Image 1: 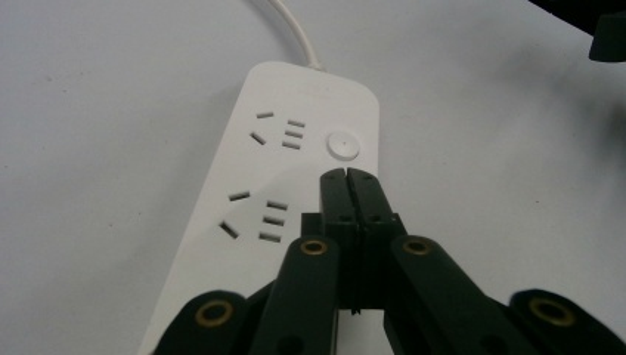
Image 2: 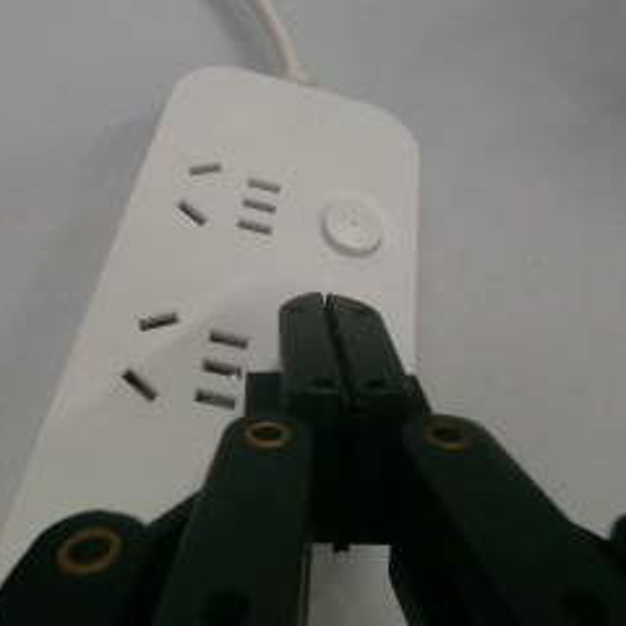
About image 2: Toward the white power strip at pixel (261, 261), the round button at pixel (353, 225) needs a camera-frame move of 2.1 cm left, 0.9 cm down and 0.8 cm back.
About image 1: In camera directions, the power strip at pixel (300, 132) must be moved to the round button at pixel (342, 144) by 1.8 cm right, 0.5 cm down and 0.1 cm back.
